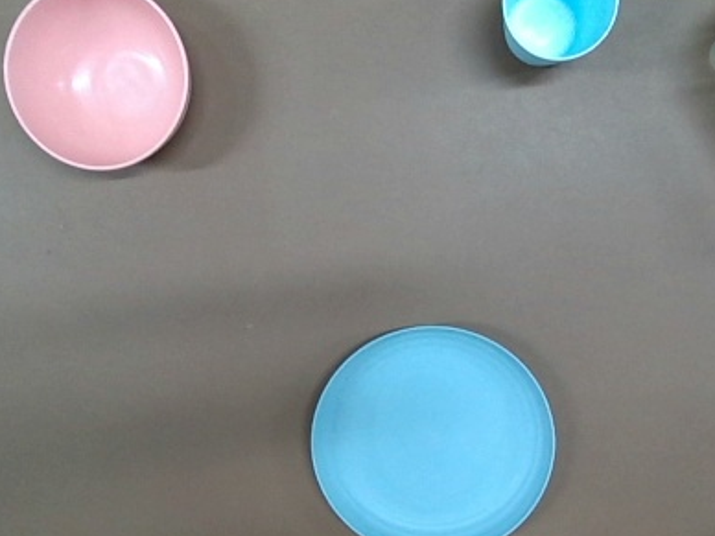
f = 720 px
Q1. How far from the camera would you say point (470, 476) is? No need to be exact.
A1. It's about 59cm away.

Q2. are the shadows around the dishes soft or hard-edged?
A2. the shadows are soft and blurry at the edges.

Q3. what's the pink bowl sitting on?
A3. the pink bowl is sitting on a plain grey-brown surface.

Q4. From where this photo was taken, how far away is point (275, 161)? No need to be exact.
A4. The depth is 59cm.

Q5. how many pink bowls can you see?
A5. just one

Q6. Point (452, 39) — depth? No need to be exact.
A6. The depth is 57cm.

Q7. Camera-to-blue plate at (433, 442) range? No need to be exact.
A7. Roughly 60cm.

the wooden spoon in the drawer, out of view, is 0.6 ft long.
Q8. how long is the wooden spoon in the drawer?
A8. the wooden spoon is 0.6 ft long.

